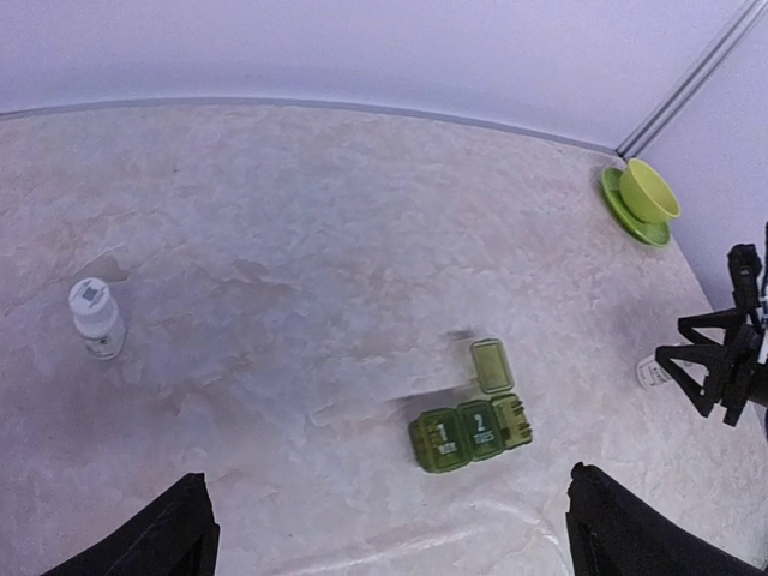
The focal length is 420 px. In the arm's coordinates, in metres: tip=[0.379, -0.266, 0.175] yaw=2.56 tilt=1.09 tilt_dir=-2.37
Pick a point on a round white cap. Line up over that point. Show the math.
Round white cap: pixel (91, 305)
Going straight down, the gripper lands at: (290, 520)
Offset right in the picture ~ -0.129 m
Offset up in the picture ~ 0.093 m
Picture right, in the arm's axes = (cos(yaw), sin(yaw)) = (cos(2.56), sin(2.56)) = (-0.836, 0.549)
Picture up, in the arm's axes = (-sin(yaw), cos(yaw)) = (-0.549, -0.836)
Move = offset right * picture right + offset up * picture up = -0.129 * (-0.836, 0.549) + 0.093 * (-0.549, -0.836) = (0.057, -0.149) m
New position = tip + move = (0.379, -0.266) + (0.057, -0.149) = (0.436, -0.415) m
Distance to move = sqrt(0.057**2 + (-0.149)**2) = 0.160 m
Lined up already (within 0.02 m)? 0.160 >= 0.02, so no
